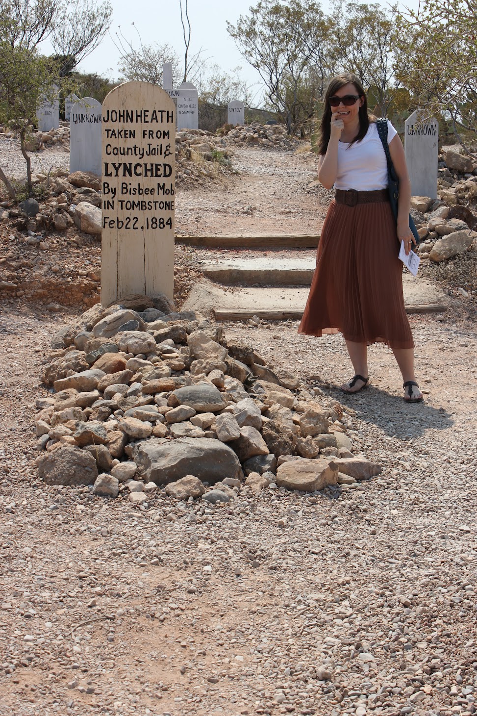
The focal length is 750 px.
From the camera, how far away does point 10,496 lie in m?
3.26

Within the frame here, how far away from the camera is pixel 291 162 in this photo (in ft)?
53.8

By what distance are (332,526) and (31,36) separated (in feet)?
77.8

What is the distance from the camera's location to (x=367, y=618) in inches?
94.5

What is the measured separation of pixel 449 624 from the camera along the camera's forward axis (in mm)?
2335

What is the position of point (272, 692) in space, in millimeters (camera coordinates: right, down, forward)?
(94, 925, 2079)

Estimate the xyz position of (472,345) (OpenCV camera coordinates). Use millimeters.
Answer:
(1918, -103, 6089)

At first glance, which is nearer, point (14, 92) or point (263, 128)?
point (14, 92)

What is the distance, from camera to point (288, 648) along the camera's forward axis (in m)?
2.27

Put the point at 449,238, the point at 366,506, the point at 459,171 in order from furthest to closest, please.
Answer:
the point at 459,171 > the point at 449,238 > the point at 366,506

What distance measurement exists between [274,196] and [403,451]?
875 centimetres

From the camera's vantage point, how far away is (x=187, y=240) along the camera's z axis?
827cm

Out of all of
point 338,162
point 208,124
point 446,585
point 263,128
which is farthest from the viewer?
point 208,124

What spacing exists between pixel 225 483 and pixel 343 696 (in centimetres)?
136

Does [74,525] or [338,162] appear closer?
[74,525]

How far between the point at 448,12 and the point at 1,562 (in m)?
2.70

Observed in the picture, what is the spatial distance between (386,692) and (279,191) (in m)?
11.1

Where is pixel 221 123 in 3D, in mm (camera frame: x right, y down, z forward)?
(-620, -8720, 27602)

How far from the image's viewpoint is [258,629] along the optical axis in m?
2.36

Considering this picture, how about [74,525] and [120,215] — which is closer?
[74,525]

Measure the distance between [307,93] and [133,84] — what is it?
22066 millimetres

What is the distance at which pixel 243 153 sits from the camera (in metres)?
17.6

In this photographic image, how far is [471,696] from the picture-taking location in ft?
6.61
